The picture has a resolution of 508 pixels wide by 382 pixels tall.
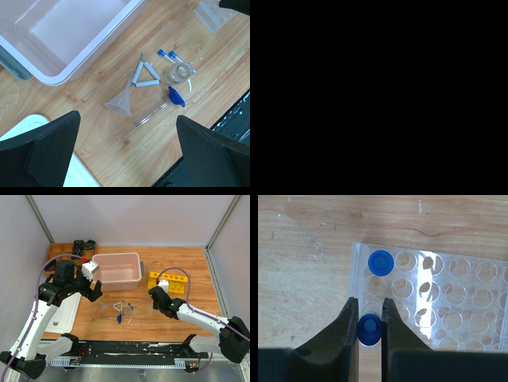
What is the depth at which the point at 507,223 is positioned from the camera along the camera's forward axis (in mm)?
205

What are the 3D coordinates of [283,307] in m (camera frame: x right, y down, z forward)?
(-0.083, 0.016, 0.219)

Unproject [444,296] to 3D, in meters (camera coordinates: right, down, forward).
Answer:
(0.050, 0.006, 0.211)

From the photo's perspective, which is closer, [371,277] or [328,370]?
[328,370]

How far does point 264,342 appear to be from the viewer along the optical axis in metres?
0.224

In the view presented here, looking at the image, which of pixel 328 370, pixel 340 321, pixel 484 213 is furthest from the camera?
pixel 484 213

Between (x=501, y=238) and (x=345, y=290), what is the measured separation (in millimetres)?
134

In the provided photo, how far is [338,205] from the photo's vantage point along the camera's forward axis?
0.206 metres

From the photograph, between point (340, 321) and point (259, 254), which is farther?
point (259, 254)

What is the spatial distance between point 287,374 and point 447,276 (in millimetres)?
182

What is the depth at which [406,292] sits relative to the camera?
0.211m

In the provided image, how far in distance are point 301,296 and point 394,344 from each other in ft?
0.499

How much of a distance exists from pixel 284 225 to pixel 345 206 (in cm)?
5.2

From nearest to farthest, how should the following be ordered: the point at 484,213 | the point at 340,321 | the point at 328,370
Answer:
the point at 328,370 → the point at 340,321 → the point at 484,213

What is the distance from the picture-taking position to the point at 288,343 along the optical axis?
22.3 centimetres

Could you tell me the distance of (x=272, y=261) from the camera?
21.3 cm

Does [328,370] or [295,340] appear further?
[295,340]

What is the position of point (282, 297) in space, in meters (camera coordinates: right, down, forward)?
(-0.084, 0.007, 0.218)

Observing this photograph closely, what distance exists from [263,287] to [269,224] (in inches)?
2.06

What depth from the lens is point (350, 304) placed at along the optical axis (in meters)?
0.131

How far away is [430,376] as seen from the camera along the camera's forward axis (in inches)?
1.29

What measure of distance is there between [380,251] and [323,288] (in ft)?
0.337

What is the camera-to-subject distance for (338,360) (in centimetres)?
7.1
